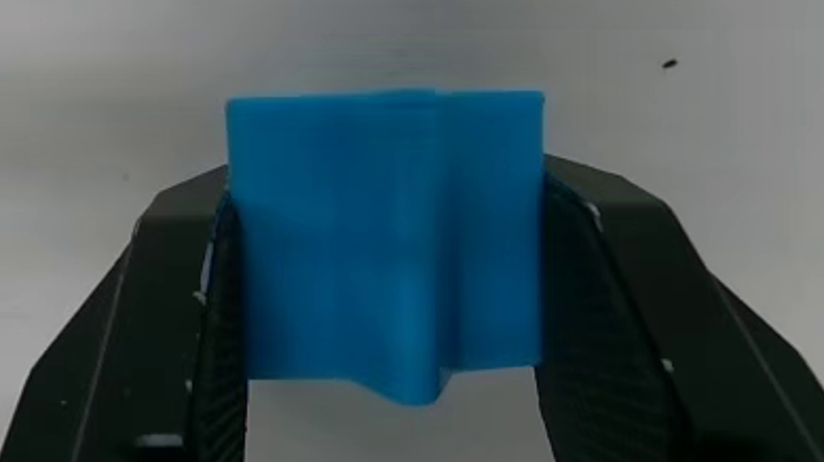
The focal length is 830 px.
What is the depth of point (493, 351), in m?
0.083
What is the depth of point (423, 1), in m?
0.100
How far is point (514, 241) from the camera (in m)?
0.083
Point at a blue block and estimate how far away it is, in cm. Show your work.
Location: (385, 237)
Edge pixels: (385, 91), (385, 397)
Size in the image = 397 - 91 = 306 px
True size ~ 2.9 cm
Distance from the camera = focal length * true size / size in the image = 830 * 2.9 / 306 = 7.9 cm
